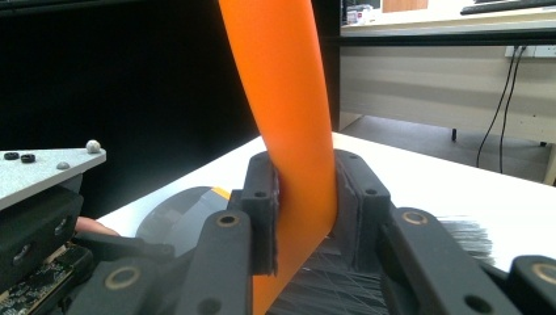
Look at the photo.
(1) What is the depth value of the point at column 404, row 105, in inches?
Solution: 58.6 inches
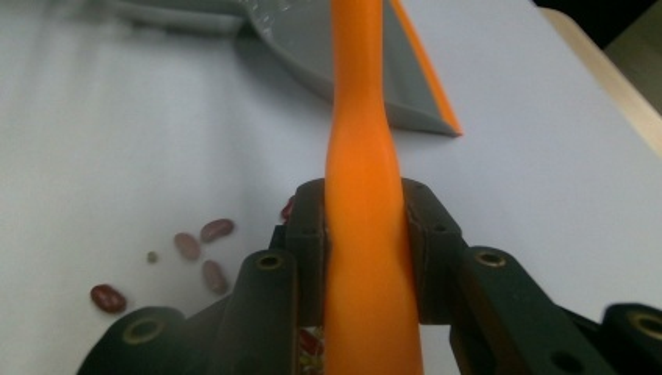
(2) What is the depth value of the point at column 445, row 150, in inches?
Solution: 9.1 inches
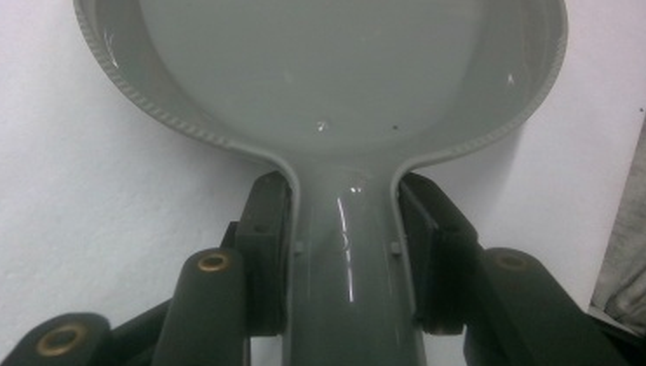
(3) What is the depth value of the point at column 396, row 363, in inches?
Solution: 2.8 inches
